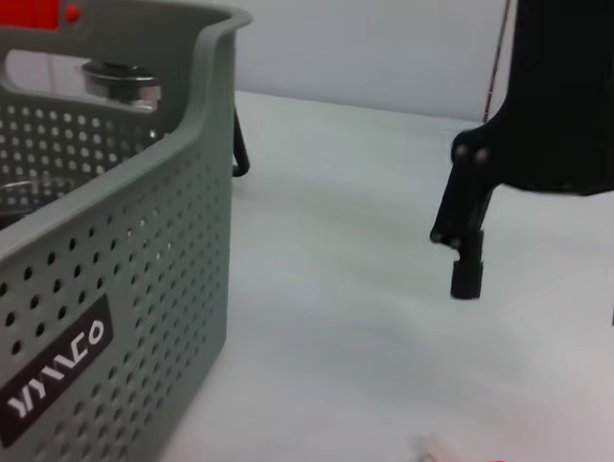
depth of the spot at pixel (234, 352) From the look of it, the spot at pixel (234, 352) is 38.0 cm from the camera.
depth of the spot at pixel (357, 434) From the look of it, the spot at pixel (357, 434) is 32.7 cm from the camera.
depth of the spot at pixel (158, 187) From the look of it, the spot at pixel (158, 187) is 25.1 cm from the camera.
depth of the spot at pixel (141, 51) From the look of it, the spot at pixel (141, 51) is 35.4 cm from the camera.
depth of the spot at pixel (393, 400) From the look of it, the spot at pixel (393, 400) is 35.0 cm from the camera.
